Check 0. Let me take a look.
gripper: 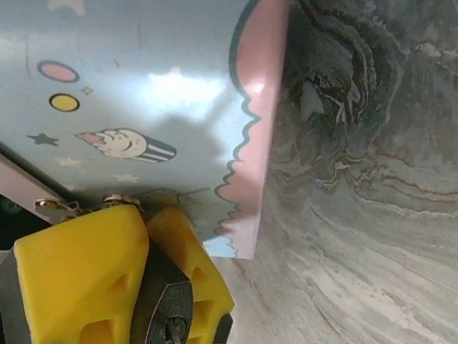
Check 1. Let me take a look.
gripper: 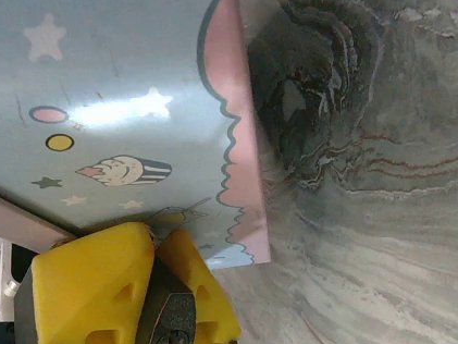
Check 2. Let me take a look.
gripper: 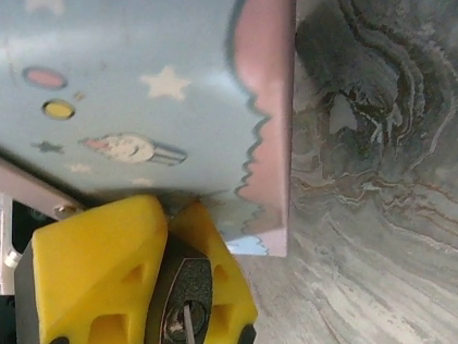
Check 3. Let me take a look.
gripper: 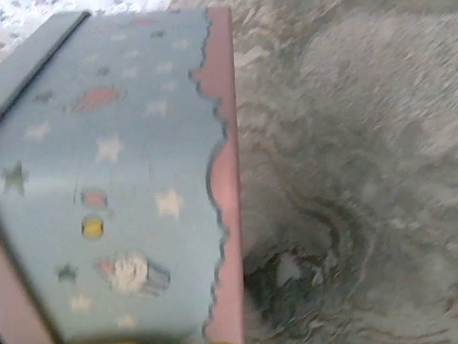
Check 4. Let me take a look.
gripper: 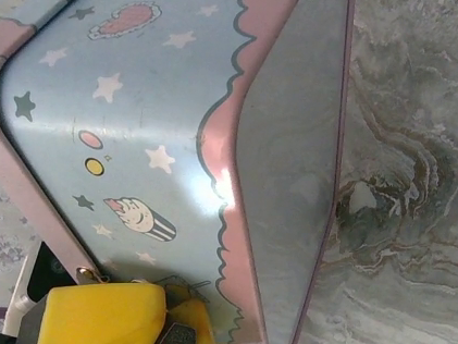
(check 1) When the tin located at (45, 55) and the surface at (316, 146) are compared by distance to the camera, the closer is the tin located at (45, 55).
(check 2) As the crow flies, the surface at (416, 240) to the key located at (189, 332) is 10 centimeters.
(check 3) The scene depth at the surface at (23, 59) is 14 centimeters.
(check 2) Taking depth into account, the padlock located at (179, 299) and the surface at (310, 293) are 16 centimeters apart.
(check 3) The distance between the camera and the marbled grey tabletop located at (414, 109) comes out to 18 centimeters.
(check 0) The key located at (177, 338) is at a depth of 11 centimeters.
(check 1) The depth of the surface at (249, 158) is 9 centimeters.
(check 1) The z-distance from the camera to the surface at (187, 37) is 7 centimeters.
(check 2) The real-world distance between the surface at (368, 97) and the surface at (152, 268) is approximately 12 centimeters.
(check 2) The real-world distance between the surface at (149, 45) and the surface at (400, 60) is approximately 13 centimeters.
